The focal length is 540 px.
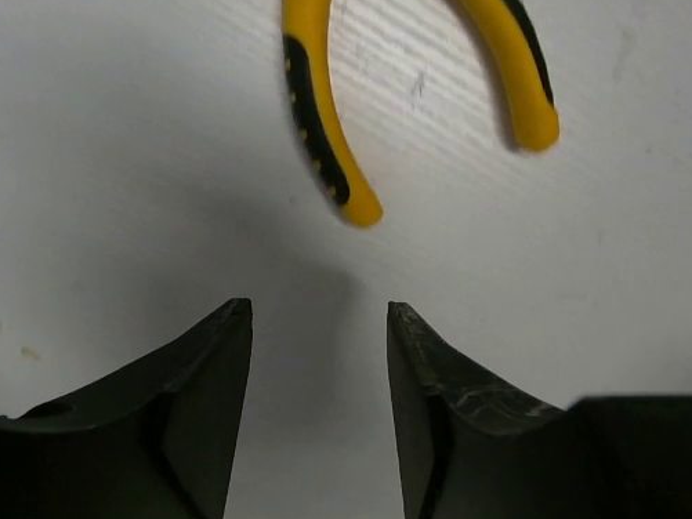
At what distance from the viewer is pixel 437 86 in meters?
0.166

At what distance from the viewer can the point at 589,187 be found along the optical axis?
0.585 feet

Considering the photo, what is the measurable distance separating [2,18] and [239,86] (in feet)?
0.227

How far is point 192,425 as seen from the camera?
0.317ft

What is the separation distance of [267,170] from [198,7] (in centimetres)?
5.1

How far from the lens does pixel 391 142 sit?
0.169m

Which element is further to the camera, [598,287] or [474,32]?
[598,287]

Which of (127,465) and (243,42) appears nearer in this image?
(127,465)

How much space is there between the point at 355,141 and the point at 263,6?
4.8 cm

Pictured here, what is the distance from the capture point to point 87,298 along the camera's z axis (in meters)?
0.174

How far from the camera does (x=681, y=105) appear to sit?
0.570 feet

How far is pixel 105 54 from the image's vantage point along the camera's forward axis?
15.5 centimetres

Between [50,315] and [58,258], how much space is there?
0.78 inches

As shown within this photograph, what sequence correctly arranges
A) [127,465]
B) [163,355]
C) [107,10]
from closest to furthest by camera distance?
[127,465], [163,355], [107,10]

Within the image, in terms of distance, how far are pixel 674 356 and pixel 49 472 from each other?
210mm

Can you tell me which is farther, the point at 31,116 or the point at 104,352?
the point at 104,352

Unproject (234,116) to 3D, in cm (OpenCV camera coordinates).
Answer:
(-3.4, -4.3, 16.3)

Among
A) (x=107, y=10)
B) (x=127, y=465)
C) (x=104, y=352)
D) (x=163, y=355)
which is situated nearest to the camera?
(x=127, y=465)

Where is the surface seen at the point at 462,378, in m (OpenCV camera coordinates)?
(0.019, 0.020, 0.091)

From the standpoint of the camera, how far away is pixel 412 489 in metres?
0.106

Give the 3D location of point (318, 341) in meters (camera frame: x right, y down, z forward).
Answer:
(-0.009, 0.028, 0.185)

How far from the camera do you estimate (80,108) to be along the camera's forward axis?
0.521 ft

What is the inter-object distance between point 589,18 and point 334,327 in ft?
0.412
